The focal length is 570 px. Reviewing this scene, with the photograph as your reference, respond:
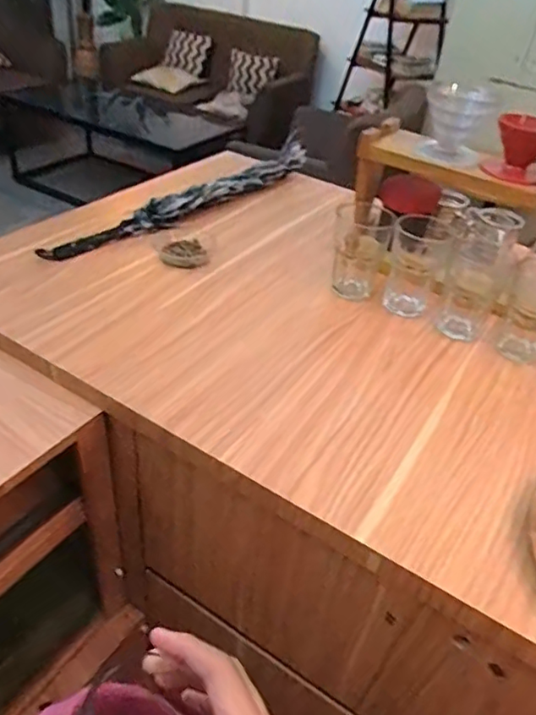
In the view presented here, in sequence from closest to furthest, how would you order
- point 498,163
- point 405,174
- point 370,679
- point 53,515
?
point 370,679 < point 53,515 < point 498,163 < point 405,174

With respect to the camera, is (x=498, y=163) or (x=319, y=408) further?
(x=498, y=163)

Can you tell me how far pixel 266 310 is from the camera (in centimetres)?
82.0

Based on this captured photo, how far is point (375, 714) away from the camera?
0.679 m

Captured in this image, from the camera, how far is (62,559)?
2.807 ft

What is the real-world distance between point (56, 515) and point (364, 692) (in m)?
0.438

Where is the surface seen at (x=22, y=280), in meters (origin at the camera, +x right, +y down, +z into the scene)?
(-0.367, -0.116, 0.848)

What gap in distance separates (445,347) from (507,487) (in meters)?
0.245

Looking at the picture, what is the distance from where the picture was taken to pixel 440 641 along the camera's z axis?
550 millimetres

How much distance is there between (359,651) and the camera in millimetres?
643

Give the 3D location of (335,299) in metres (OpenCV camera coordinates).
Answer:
(0.103, -0.089, 0.870)

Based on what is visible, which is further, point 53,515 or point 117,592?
point 117,592

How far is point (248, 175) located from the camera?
109.2cm

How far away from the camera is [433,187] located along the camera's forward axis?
0.917 metres

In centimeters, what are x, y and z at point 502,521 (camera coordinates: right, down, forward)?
(23.6, 16.5, 57.2)

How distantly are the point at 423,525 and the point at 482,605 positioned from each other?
87 mm

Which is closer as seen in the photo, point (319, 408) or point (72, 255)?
point (319, 408)

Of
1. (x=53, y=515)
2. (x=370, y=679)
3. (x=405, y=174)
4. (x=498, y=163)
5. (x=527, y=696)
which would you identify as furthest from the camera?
(x=405, y=174)

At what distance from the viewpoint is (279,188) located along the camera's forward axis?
44.54 inches

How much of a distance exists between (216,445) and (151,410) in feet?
0.305

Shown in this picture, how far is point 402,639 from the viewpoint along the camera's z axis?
582 millimetres

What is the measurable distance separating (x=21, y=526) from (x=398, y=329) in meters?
0.572

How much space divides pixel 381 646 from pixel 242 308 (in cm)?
46.2
